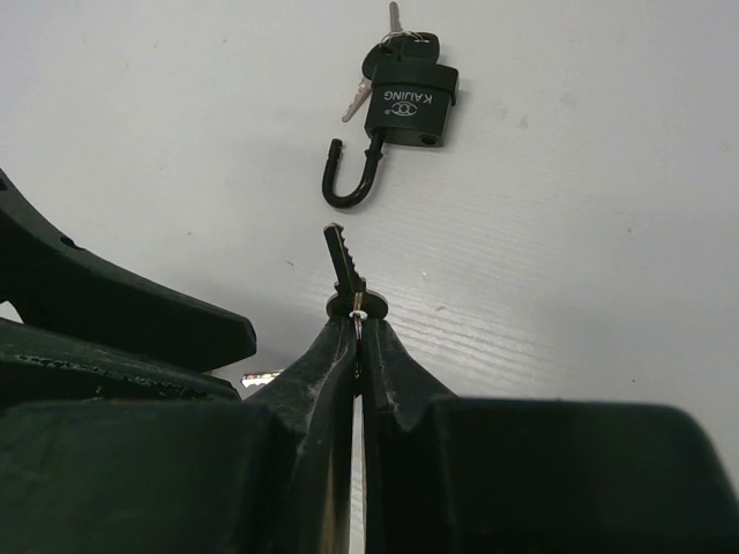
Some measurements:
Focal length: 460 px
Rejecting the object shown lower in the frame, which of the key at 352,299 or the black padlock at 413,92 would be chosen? The black padlock.
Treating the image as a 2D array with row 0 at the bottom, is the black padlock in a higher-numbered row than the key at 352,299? Yes.
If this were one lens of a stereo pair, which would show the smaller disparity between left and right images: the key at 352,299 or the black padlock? The black padlock.
